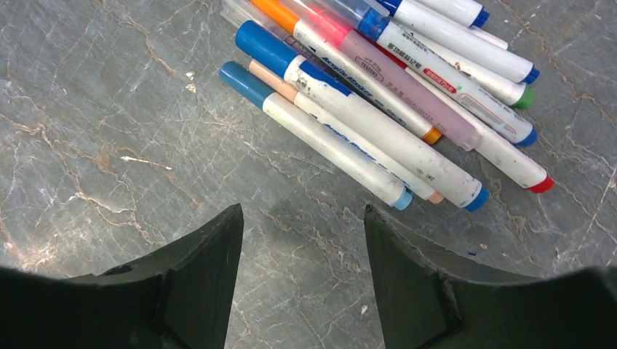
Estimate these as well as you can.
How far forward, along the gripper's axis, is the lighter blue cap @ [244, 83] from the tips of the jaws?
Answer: 60 mm
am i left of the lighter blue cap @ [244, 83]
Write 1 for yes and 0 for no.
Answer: 0
